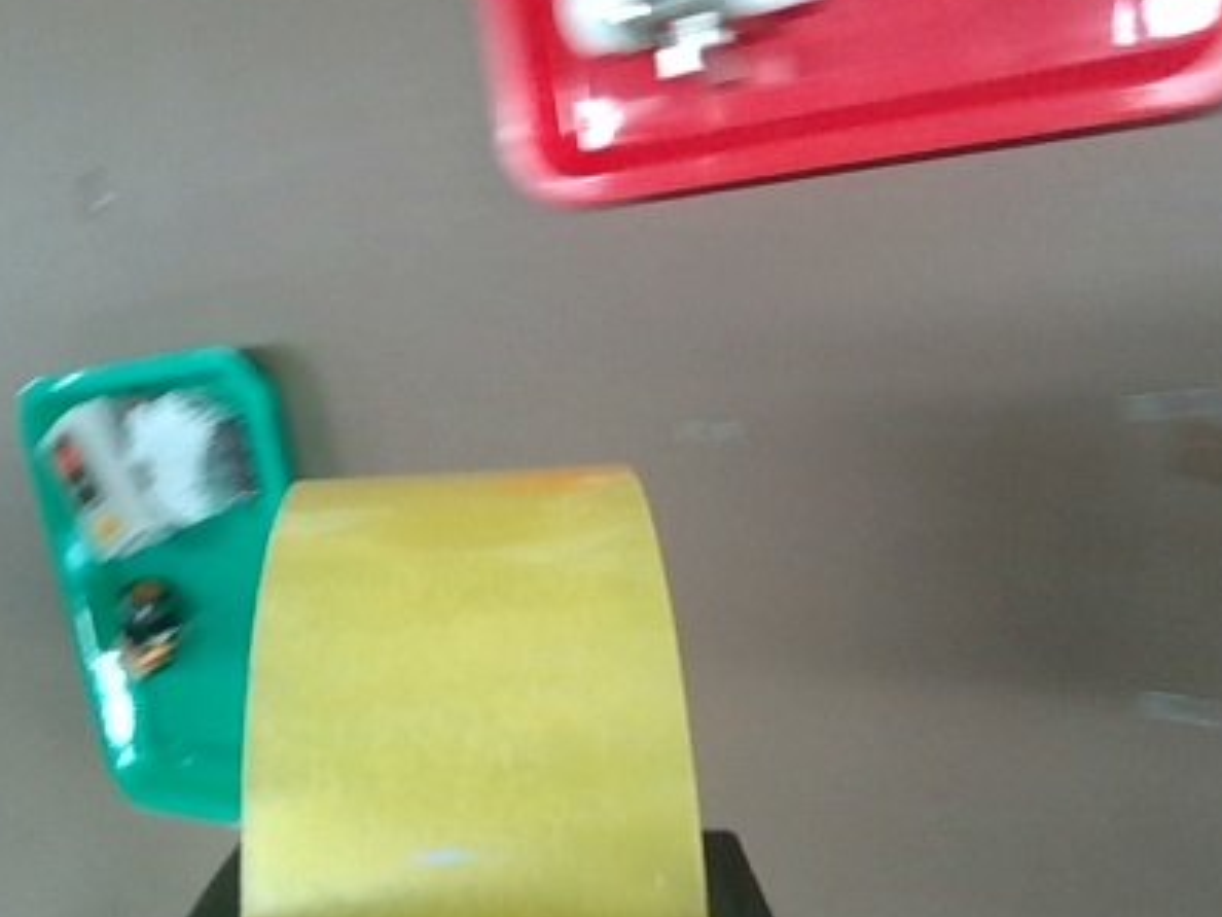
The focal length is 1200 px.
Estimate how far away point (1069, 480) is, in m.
0.504
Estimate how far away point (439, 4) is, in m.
0.619
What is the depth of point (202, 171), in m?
0.747
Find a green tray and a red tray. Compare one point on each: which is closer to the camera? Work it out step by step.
Green tray: at (168, 727), depth ≈ 89.6 cm
Red tray: at (936, 47), depth ≈ 48.5 cm
Compare the depths: 48.5 < 89.6
Closer: red tray
